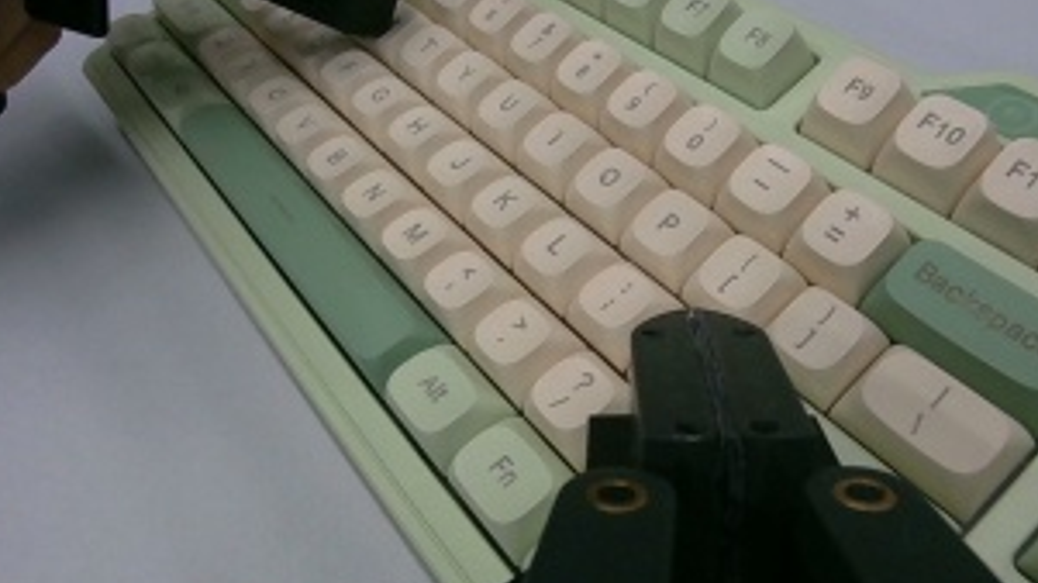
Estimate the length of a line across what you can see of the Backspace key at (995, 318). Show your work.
Actual span ≈ 1.8 cm
Endpoints: (957, 374), (1018, 286)
Span in pixels = √((1018 − 957)² + (374 − 286)²) = 107 px
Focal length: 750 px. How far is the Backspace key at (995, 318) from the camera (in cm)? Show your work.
Distance from the camera = focal length × actual span / span in pixels = 750 × 1.8 / 107 = 12.6 cm
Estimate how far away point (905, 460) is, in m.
0.12
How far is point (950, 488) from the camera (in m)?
0.12
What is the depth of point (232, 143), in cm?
19.8
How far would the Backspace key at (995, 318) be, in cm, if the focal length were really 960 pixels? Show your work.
Distance from the camera = focal length × actual span / span in pixels = 960 × 1.8 / 107 = 16.1 cm
